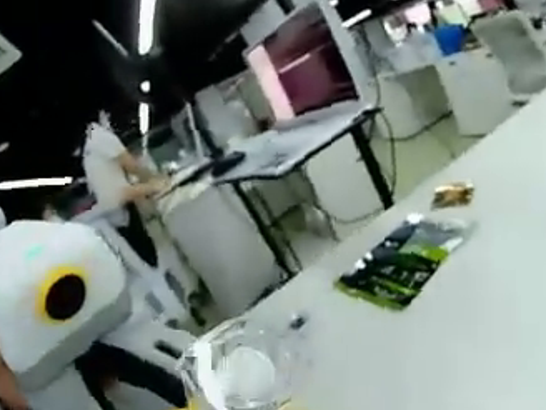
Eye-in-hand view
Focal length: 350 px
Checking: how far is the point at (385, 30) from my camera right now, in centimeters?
~485.0 centimeters
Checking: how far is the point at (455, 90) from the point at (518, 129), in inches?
~88.7 inches
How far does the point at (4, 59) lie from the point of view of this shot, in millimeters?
~1931 millimeters
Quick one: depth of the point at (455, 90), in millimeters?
~2421 millimeters
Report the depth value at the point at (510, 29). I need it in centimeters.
~131.9 centimeters
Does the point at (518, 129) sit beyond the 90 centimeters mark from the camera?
No
